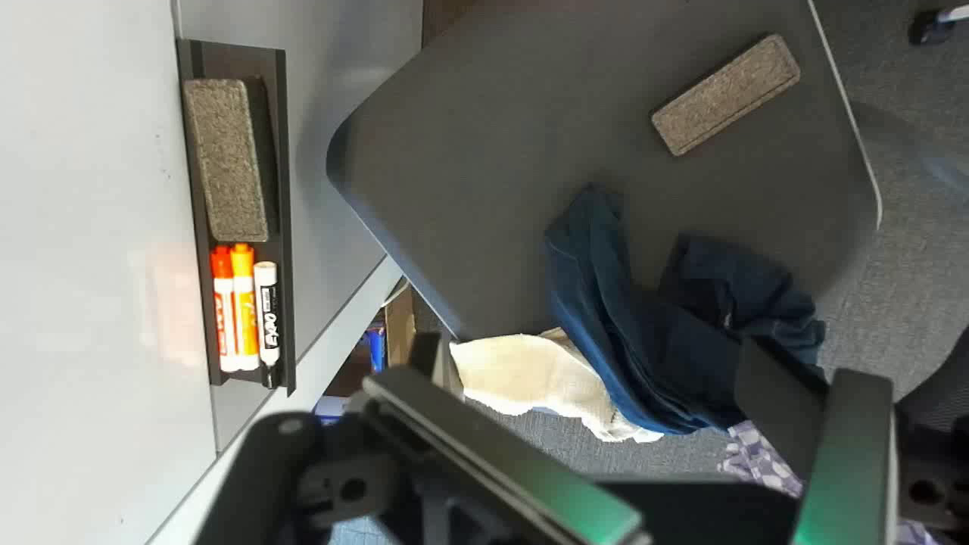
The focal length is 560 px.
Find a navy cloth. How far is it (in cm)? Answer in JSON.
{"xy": [654, 337], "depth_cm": 59.5}
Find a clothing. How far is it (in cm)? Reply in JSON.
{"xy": [526, 372], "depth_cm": 65.7}
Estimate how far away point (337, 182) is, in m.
0.627
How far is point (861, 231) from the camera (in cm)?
53.4
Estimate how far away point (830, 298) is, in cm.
57.3
